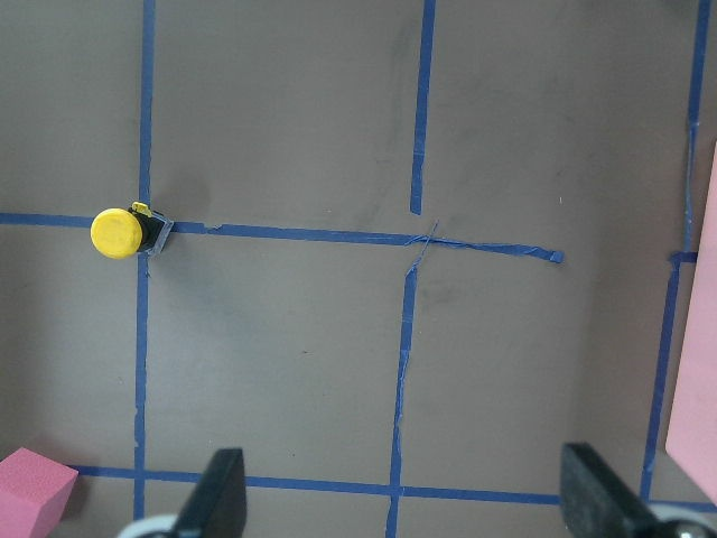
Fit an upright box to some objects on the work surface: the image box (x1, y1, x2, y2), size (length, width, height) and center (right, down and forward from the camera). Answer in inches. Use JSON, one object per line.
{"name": "yellow and black bottle", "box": [91, 202, 174, 259], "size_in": [1.6, 1.5, 3.0], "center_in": [-7.1, -1.3, 17.0]}

